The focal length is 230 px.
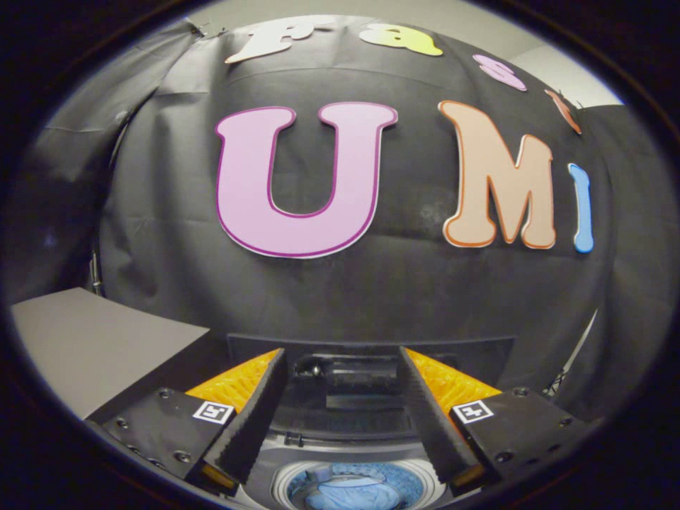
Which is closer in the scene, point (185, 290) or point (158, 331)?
point (158, 331)

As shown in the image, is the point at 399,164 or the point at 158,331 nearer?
the point at 158,331

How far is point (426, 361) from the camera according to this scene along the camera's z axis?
116mm

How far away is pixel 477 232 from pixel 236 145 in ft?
1.385

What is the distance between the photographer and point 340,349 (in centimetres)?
22.3

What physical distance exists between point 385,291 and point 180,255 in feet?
1.206

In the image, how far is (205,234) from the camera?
347mm

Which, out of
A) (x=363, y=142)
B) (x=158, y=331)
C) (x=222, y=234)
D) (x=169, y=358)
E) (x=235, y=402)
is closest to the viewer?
(x=235, y=402)

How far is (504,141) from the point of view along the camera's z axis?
30.0 centimetres

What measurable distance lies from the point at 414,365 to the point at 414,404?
29 mm

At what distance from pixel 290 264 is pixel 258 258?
0.054 metres

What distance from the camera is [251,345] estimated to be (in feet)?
0.744

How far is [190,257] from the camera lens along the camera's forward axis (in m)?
0.351

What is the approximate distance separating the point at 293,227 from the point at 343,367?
232 mm

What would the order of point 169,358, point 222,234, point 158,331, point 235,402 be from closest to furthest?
1. point 235,402
2. point 169,358
3. point 158,331
4. point 222,234

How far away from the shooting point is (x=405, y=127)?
303mm

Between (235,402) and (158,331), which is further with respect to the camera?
(158,331)

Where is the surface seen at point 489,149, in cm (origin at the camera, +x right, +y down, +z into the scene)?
(25.0, -20.9, 29.4)

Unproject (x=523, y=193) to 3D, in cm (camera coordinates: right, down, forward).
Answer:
(33.4, -13.7, 31.5)

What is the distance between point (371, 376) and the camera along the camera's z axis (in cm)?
21.5

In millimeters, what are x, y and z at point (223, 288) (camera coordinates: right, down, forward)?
(-200, 64, 359)

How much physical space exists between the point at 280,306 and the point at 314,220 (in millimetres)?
167

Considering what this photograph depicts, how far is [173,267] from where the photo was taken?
1.153 ft
